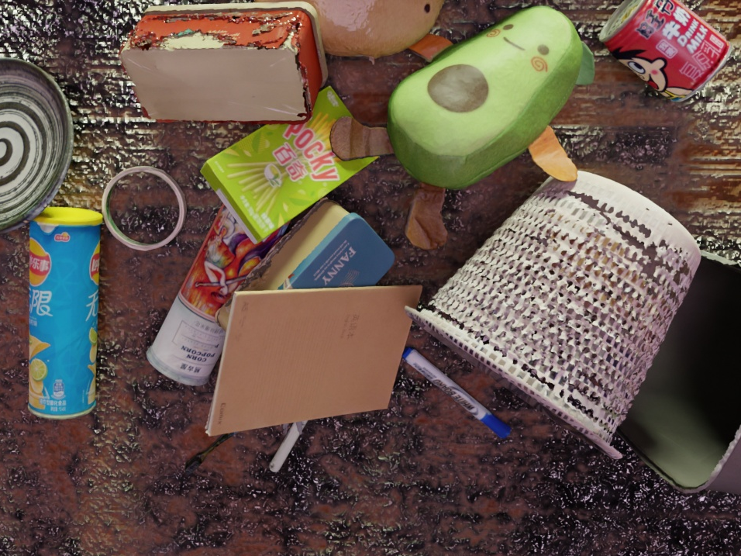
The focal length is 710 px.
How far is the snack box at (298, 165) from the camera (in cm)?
66.1
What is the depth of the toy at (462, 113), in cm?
64.4
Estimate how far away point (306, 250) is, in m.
0.659
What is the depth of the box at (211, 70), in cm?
63.0
